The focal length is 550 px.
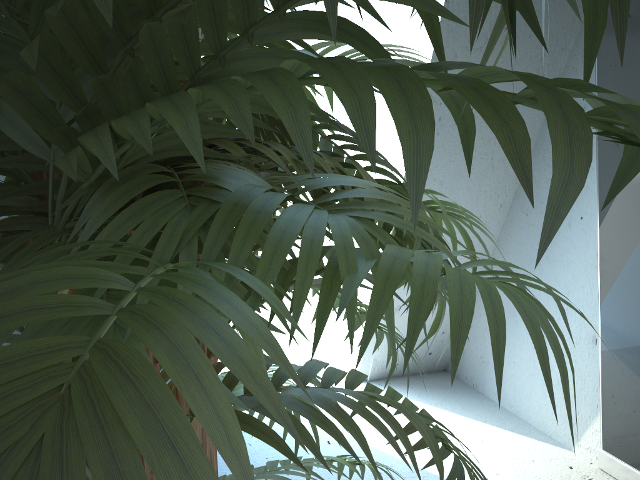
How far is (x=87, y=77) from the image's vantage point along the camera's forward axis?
36cm

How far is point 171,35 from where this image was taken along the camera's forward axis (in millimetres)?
261

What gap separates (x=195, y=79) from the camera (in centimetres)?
29

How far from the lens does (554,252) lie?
1.78 m

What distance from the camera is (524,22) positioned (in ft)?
5.08

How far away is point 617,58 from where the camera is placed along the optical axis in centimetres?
147

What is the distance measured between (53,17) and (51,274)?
0.42 ft

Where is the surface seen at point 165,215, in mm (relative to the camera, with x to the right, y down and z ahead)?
(-85, -13, 304)

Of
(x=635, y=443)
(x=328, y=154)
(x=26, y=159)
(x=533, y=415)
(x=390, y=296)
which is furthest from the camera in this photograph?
(x=533, y=415)

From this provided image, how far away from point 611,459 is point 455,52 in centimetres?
124

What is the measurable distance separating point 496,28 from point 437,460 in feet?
1.07

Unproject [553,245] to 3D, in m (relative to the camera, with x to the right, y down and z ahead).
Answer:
(0.75, 0.02, 1.78)

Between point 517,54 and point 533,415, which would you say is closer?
point 517,54

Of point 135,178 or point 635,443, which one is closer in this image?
point 135,178

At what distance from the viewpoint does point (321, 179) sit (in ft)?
1.22

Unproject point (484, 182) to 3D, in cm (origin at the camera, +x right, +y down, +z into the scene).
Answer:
(56, -20, 190)

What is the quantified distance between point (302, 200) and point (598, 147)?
4.82ft

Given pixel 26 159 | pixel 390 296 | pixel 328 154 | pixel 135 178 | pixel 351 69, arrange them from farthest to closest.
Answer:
pixel 328 154, pixel 26 159, pixel 135 178, pixel 390 296, pixel 351 69

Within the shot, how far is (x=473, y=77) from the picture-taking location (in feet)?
0.68

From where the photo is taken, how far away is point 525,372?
1.97 metres

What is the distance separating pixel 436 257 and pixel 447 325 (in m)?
2.19

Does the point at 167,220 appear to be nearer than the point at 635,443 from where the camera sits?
Yes

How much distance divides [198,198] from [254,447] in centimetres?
173
